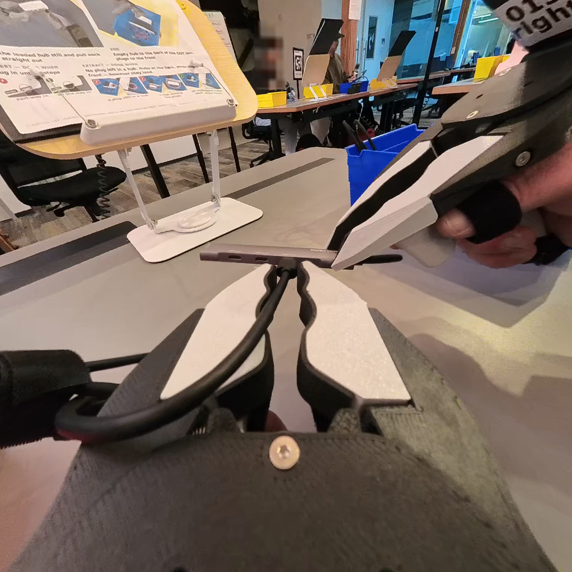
Along the camera's viewing axis, the spot at pixel (551, 355) is 19.3 cm out.
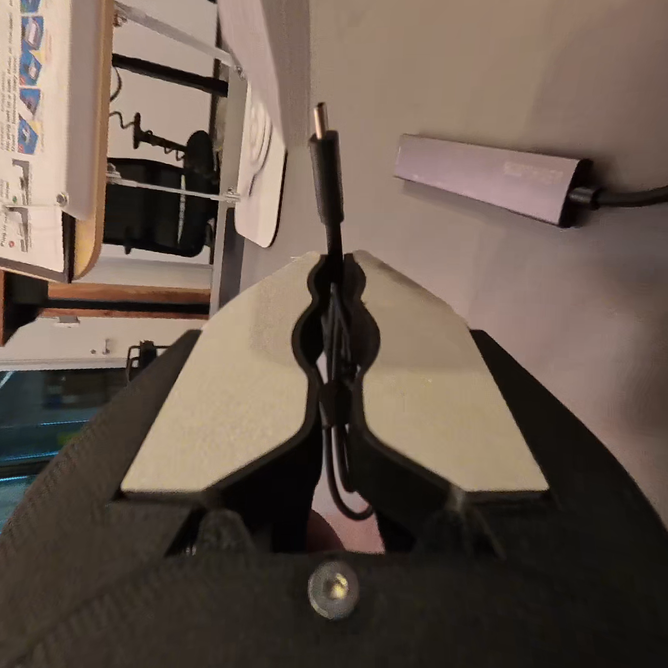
Along the camera's viewing axis, the spot at pixel (81, 380) is 432.3 cm out.
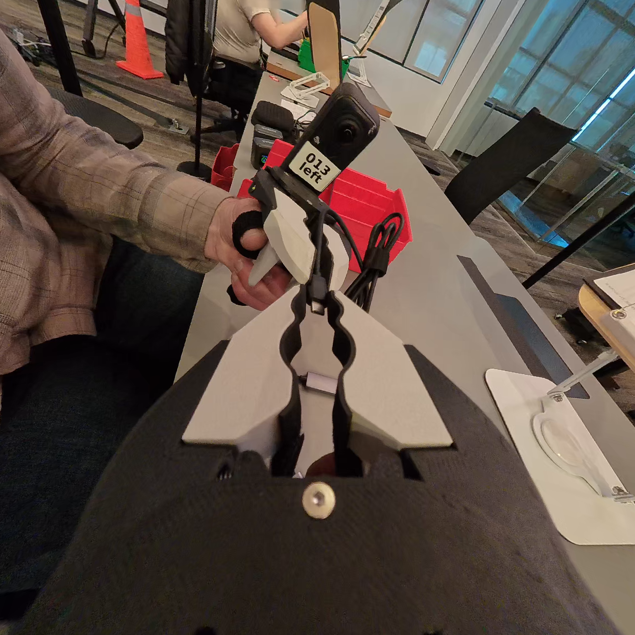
Along the camera's viewing axis, the spot at pixel (254, 19) is 153.1 cm out.
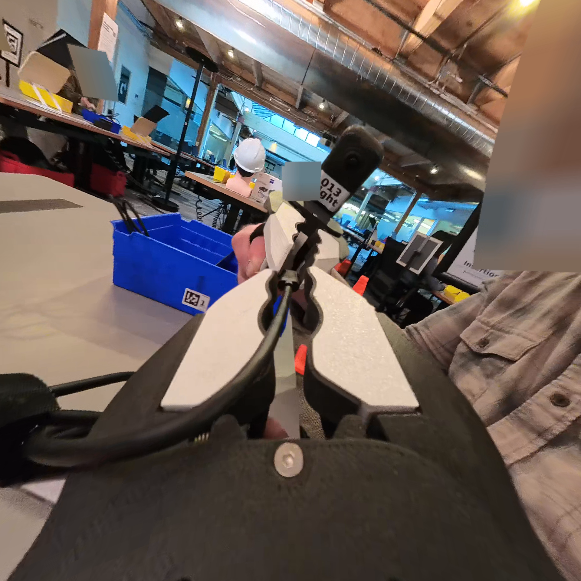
Along the camera's viewing axis, the spot at pixel (375, 273) is 294.9 cm out.
